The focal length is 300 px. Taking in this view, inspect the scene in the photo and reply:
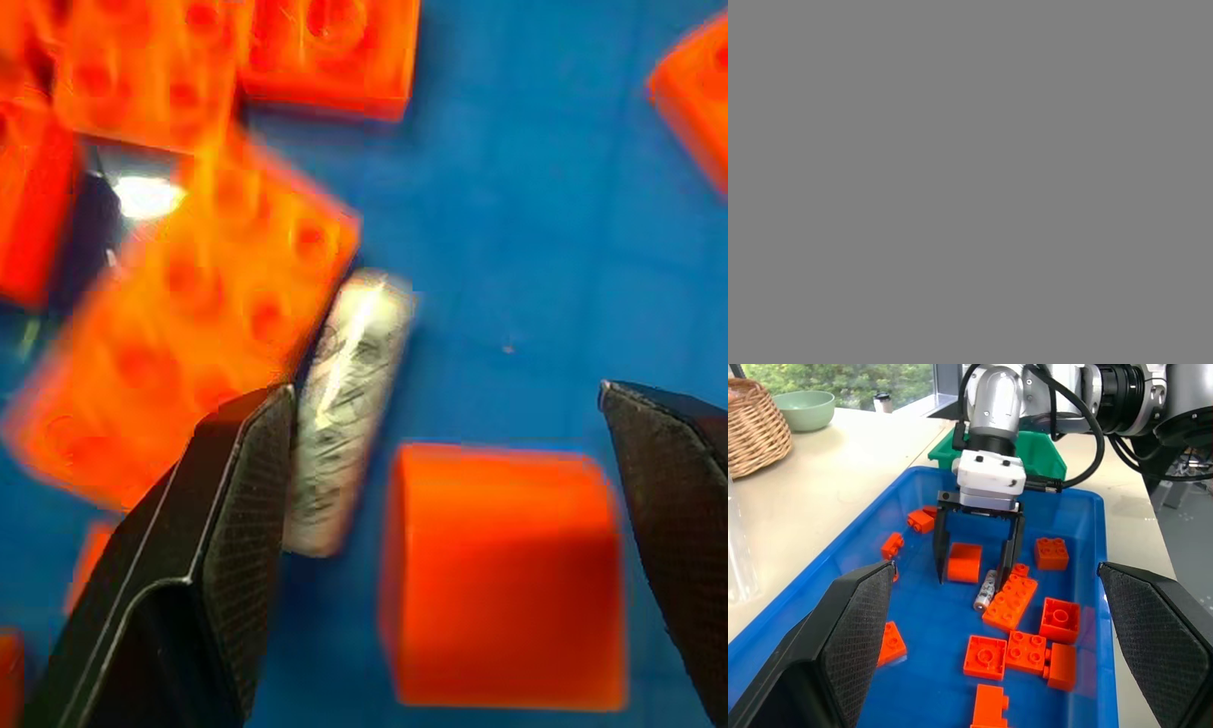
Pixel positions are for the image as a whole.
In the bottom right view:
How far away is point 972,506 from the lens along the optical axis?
10.25 inches

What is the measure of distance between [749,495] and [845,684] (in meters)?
0.499

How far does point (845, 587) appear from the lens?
7.4cm

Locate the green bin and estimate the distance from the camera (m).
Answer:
[1039, 451], 0.433 m

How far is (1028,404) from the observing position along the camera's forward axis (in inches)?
9.93

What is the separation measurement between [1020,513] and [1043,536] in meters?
0.100

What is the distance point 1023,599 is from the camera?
266 millimetres

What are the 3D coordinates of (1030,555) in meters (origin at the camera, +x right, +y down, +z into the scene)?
(0.069, 0.007, 0.326)

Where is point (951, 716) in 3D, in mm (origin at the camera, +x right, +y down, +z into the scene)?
(-12, 117, 207)

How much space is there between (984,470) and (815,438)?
0.547 m

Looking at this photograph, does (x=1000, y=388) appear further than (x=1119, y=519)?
No

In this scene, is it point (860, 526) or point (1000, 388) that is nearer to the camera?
point (1000, 388)

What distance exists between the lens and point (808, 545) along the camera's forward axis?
0.351 metres

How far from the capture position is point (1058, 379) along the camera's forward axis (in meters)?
0.241

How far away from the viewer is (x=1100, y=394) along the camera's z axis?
0.824 ft

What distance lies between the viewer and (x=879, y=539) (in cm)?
31.4

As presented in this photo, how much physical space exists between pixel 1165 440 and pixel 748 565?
435mm

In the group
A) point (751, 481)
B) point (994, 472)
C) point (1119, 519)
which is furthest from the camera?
point (751, 481)
